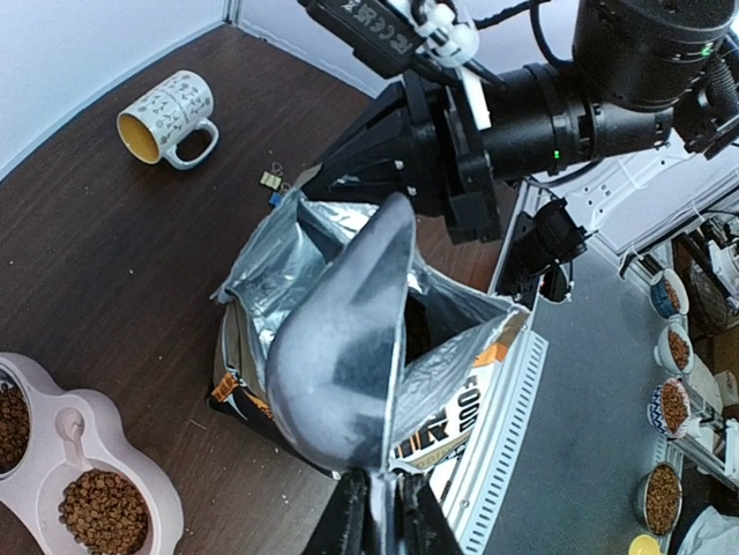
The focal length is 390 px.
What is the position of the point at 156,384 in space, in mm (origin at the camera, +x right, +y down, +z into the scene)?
(-240, 102, 362)

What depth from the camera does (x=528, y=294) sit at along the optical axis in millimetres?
589

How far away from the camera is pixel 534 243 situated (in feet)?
1.870

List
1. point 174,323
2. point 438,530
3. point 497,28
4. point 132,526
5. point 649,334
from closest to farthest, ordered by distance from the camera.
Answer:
point 438,530 < point 132,526 < point 174,323 < point 497,28 < point 649,334

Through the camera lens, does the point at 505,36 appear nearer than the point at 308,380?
No

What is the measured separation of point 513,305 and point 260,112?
0.538m

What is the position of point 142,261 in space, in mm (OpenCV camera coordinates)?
(-285, -32, 408)

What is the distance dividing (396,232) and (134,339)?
383 millimetres

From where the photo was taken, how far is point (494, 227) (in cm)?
18.3

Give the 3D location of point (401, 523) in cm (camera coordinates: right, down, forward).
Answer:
(0.4, 4.7, 6.9)

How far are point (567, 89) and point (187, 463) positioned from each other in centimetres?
44.0

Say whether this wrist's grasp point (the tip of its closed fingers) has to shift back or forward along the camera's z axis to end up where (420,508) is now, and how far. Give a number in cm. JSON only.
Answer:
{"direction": "back", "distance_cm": 2.1}

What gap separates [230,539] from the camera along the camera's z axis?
324 mm

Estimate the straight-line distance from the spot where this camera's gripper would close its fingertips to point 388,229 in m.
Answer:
0.076

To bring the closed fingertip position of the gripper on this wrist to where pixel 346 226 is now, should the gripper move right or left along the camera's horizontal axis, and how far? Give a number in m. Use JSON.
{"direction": "left", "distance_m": 0.022}

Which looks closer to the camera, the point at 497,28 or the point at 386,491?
the point at 386,491

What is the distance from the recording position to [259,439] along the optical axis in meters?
0.380

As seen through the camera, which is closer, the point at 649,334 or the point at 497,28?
the point at 497,28

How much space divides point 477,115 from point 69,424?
413 mm

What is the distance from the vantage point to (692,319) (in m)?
1.176

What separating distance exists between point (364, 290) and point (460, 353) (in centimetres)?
12.2

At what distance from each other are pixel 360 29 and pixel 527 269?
1.780 ft

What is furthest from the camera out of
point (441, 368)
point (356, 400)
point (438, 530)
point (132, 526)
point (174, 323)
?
point (174, 323)

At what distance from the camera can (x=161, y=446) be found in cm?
33.8

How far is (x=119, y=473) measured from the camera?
0.292 meters

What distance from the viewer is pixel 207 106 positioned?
0.468 metres

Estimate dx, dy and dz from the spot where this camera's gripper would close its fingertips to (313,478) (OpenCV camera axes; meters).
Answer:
(-0.073, 0.150, 0.289)
